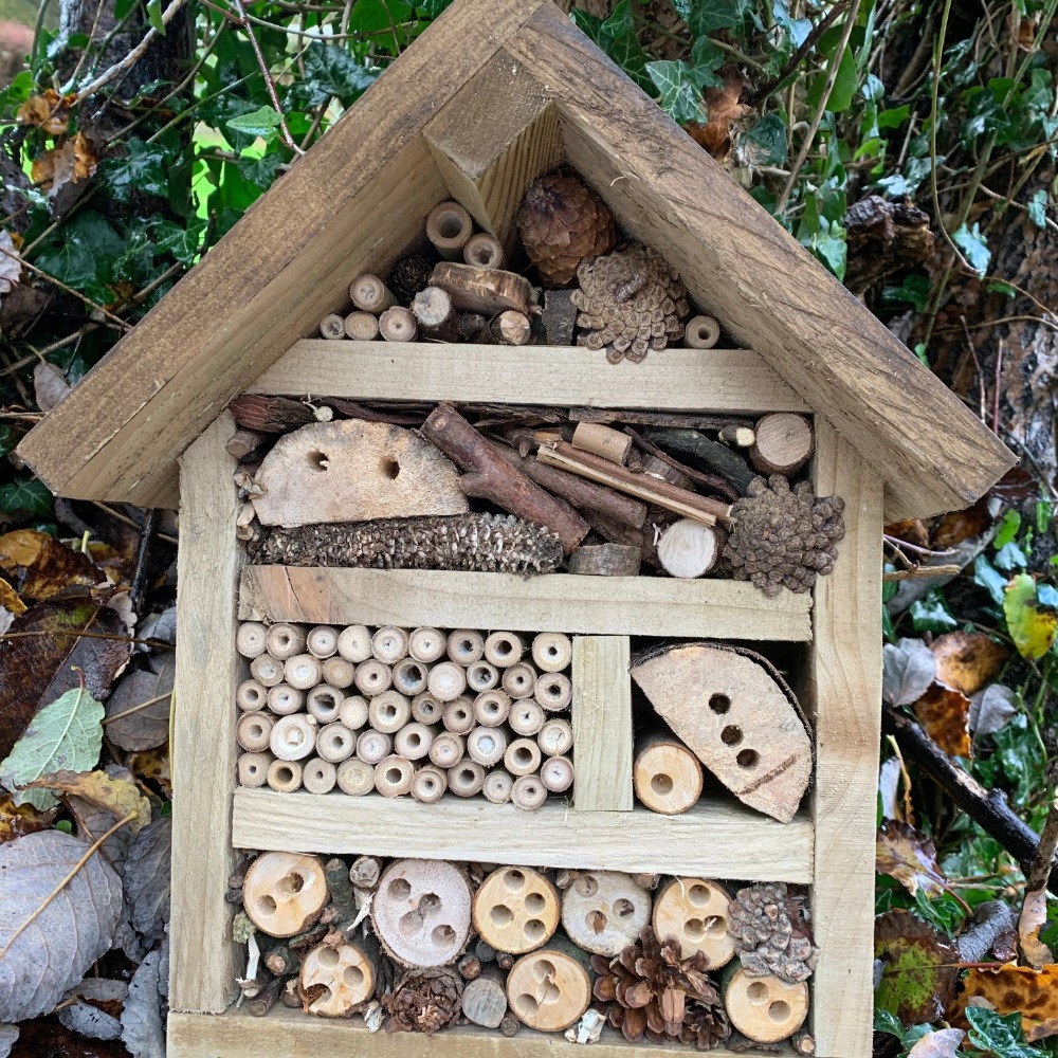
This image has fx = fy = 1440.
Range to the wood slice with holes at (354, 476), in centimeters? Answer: 56.3
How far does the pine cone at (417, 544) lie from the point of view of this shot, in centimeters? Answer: 56.4
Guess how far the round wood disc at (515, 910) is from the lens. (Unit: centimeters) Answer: 56.1
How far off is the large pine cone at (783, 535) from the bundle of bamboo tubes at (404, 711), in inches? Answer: 6.4
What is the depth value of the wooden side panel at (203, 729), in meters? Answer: 0.569
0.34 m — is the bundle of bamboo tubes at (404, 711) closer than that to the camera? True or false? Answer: False
